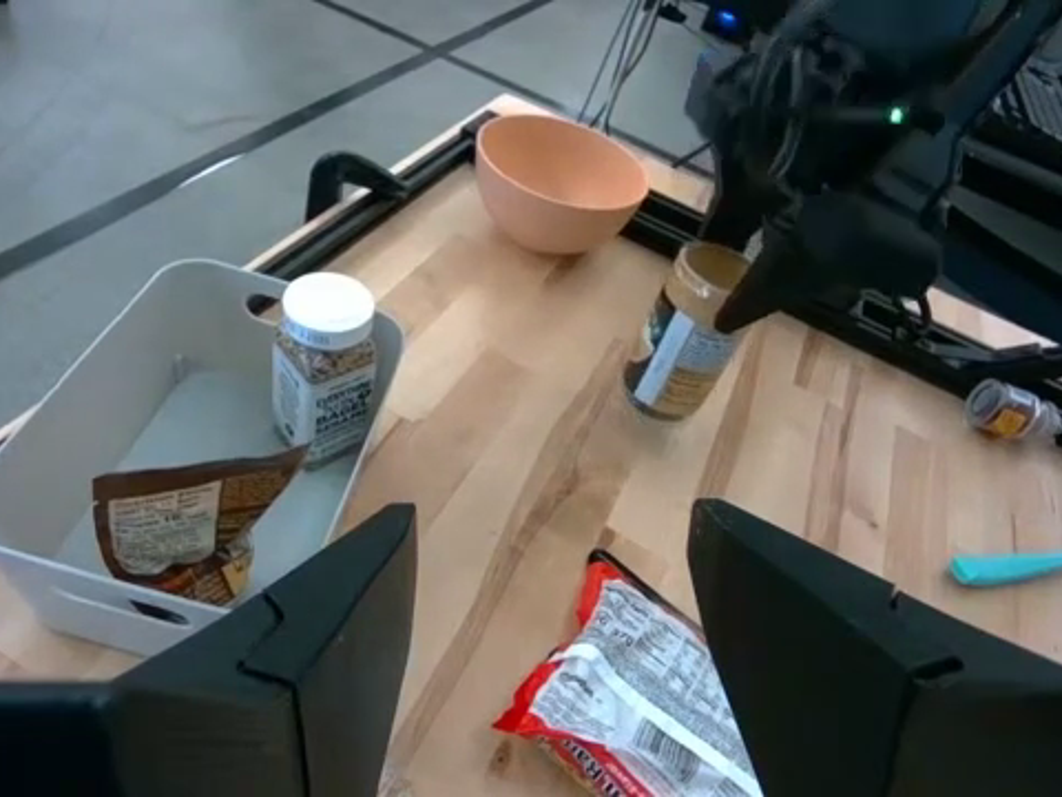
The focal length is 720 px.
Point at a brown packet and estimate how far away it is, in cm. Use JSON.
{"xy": [178, 516], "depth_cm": 27.8}
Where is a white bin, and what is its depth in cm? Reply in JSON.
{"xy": [162, 399], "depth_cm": 41.7}
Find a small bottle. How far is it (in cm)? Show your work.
Location: (324, 350)
Endpoints: (273, 369), (375, 369)
Size in pixels = 375 - 273 = 102 px
Actual size ≈ 5.3 cm
Depth = focal length * actual size / size in pixels = 720 * 5.3 / 102 = 37.4 cm
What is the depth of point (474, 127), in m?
0.719
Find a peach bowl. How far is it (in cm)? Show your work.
Location: (560, 178)
Endpoints: (479, 184), (647, 184)
Size in pixels = 647 - 479 = 168 px
Actual size ≈ 14.3 cm
Depth = focal length * actual size / size in pixels = 720 * 14.3 / 168 = 61.3 cm
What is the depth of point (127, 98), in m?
2.281
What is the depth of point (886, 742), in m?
0.062
